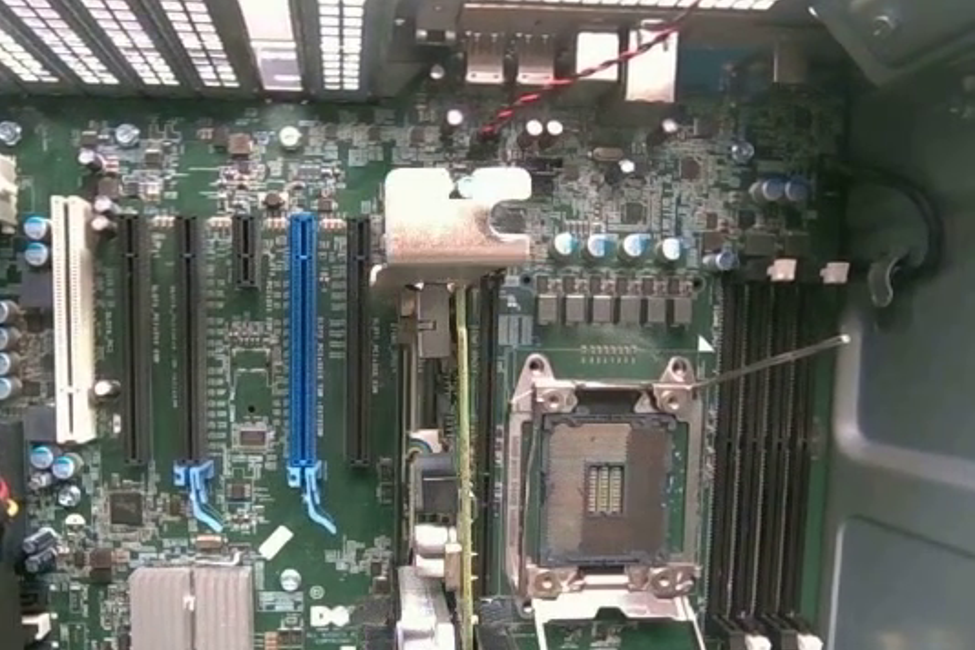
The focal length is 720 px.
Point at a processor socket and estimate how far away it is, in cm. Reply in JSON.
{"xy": [605, 486], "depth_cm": 27.8}
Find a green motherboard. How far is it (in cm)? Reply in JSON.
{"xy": [245, 413], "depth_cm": 26.9}
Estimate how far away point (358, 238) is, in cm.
25.7
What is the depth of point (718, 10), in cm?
23.0
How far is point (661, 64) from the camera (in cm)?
23.8
